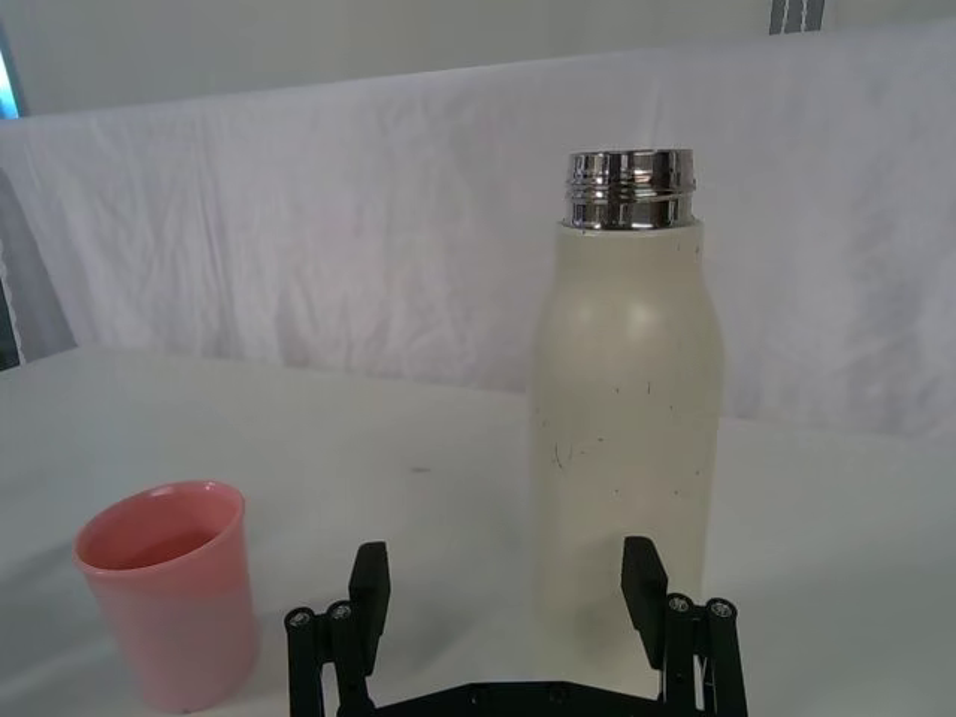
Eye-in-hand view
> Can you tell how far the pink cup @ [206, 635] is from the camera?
Around 24.9 cm.
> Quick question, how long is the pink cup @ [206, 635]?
Around 10.1 cm.
